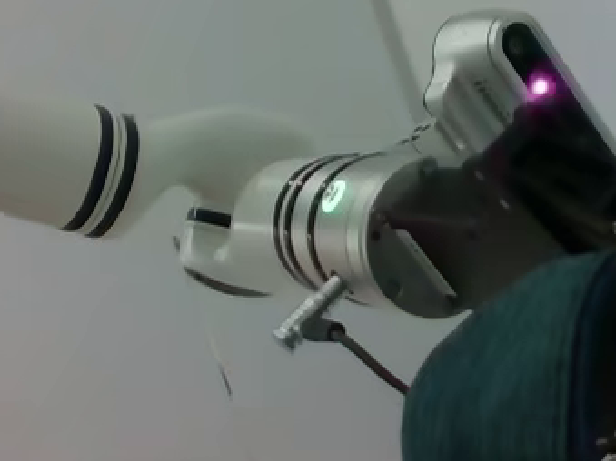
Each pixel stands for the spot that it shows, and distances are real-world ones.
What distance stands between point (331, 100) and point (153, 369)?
0.418 m

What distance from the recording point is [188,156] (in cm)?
54.3

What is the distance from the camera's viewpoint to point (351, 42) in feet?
4.760

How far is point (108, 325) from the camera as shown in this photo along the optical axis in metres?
1.427

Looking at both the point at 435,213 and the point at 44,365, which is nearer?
the point at 435,213

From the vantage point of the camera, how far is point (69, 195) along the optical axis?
20.44 inches

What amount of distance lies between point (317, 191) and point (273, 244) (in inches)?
1.62

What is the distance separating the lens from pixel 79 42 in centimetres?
143.4

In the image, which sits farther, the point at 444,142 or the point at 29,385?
the point at 29,385

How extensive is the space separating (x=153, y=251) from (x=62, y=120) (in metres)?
0.919

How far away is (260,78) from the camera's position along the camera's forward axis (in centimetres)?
144.6

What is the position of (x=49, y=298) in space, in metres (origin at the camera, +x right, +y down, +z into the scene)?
(-0.326, 0.086, 1.424)

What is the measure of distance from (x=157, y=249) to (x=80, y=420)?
0.235m

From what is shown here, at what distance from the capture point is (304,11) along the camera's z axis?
1.447 meters

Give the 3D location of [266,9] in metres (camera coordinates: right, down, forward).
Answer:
(-0.055, -0.292, 1.445)

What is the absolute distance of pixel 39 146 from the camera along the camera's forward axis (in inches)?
19.99

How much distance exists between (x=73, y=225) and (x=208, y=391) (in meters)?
0.926

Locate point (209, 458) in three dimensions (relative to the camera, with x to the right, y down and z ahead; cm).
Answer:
(-12.5, 29.2, 143.8)

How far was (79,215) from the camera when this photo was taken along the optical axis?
1.730ft

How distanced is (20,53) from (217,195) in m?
0.956

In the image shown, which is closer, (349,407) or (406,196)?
(406,196)
